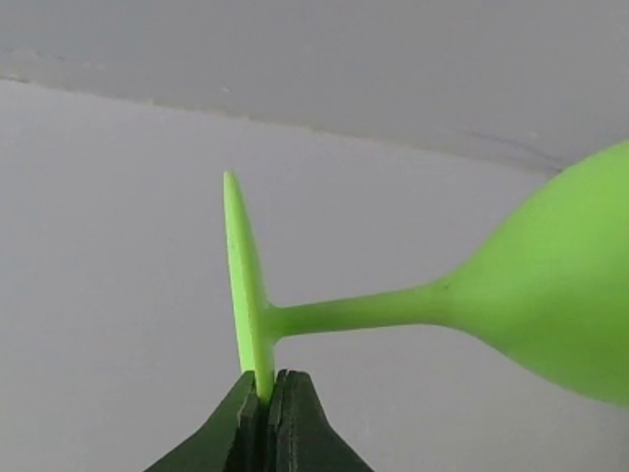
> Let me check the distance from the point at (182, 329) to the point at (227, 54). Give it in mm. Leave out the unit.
200
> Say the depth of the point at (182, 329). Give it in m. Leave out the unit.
0.423
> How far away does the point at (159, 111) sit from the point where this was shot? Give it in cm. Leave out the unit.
50.9
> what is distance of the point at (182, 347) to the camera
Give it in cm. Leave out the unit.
41.7
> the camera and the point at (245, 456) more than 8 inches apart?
no
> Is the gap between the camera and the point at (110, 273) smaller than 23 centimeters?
no
